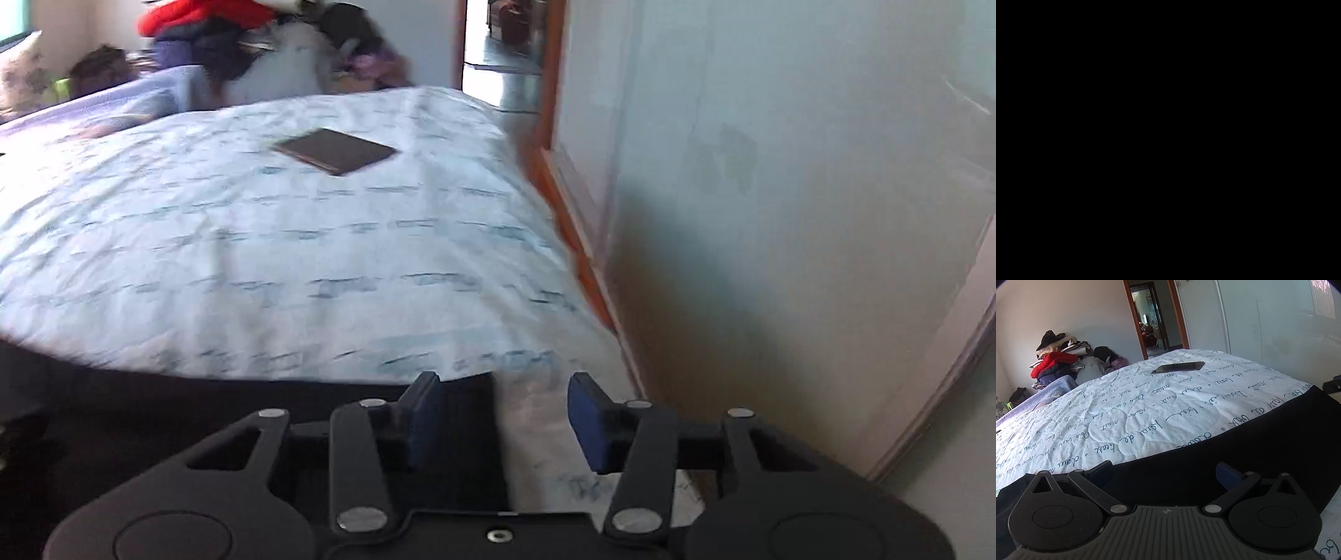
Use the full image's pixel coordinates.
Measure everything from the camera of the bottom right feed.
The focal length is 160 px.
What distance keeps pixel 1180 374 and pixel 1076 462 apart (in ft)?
1.047

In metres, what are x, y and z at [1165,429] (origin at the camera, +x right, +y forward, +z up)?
(-0.002, 0.231, -0.008)

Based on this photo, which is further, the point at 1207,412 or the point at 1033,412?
the point at 1033,412

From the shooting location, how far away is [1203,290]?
0.781 meters

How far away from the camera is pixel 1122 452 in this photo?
216 mm

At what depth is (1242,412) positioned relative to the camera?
8.45 inches

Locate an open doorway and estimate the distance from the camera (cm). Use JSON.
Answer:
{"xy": [1151, 336], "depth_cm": 368.1}

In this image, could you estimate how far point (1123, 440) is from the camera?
0.236 m

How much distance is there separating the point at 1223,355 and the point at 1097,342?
2332mm

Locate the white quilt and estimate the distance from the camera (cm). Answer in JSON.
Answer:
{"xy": [1125, 409], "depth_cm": 31.5}

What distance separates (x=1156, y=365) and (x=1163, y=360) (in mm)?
61

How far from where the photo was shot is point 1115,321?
80.18 inches

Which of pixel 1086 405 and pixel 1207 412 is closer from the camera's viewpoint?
pixel 1207 412

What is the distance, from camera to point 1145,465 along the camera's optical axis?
16.6cm

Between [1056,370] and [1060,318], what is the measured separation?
1.077 m

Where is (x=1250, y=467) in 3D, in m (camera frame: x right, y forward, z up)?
(0.081, 0.136, -0.042)

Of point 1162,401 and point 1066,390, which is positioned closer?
point 1162,401

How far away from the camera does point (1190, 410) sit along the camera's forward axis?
0.831ft

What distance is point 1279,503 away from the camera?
54 millimetres
